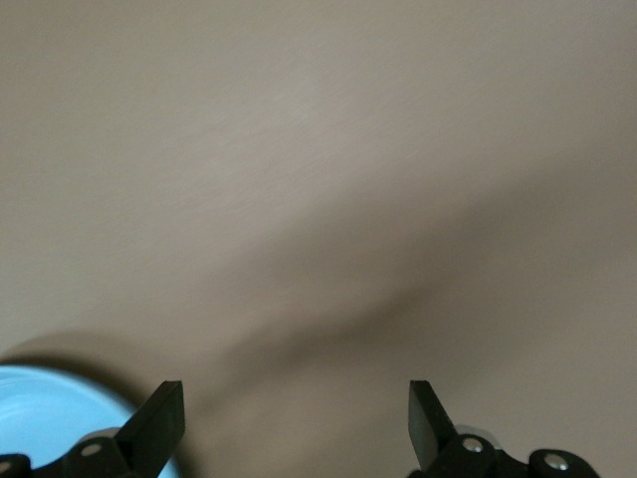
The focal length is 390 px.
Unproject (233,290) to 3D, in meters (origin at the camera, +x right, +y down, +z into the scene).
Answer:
(-0.054, 0.028, 0.236)

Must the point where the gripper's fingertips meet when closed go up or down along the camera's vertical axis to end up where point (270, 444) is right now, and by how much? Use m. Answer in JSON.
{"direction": "down", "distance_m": 0.069}

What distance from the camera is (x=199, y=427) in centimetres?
24.9

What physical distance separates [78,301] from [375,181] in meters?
0.197

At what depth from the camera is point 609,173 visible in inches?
8.80

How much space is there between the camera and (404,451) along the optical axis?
9.84 inches

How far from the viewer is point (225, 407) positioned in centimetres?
24.7

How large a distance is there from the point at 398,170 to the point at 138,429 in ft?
0.583

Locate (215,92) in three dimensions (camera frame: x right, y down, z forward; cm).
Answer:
(-6.1, -8.6, 21.9)

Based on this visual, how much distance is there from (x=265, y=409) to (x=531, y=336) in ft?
0.571

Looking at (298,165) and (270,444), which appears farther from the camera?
(270,444)

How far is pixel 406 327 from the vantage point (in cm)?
23.8

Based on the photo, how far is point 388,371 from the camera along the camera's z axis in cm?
24.2

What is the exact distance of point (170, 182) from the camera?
227mm

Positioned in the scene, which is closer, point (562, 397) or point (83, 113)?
point (83, 113)

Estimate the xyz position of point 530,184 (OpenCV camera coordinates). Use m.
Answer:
(0.123, -0.035, 0.225)

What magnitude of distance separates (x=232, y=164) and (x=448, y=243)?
0.446ft

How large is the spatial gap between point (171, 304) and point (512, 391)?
0.221 meters

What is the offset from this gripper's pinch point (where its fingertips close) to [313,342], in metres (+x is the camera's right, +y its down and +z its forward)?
(0.005, -0.001, 0.076)

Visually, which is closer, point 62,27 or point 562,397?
point 62,27

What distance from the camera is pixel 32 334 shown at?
24.1 centimetres

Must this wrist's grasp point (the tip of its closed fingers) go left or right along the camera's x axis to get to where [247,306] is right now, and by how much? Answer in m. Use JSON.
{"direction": "left", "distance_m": 0.035}

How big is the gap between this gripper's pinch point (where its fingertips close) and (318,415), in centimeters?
9.6

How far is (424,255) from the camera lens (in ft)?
0.759

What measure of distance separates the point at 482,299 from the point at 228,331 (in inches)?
6.19
